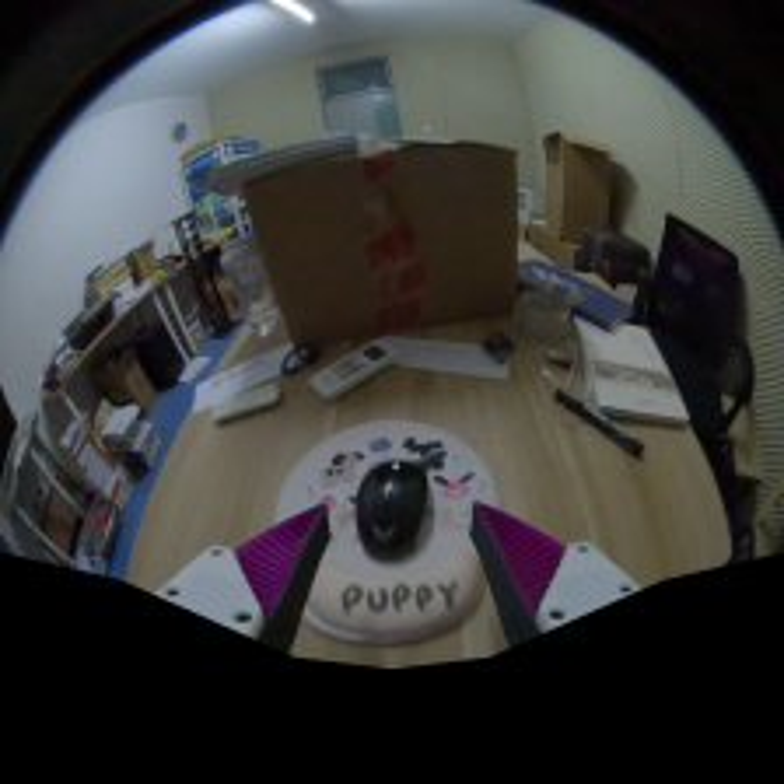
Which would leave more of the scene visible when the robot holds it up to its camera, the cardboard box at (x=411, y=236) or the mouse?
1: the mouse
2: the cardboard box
1: the mouse
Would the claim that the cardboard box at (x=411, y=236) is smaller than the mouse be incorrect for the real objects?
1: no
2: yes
2: yes
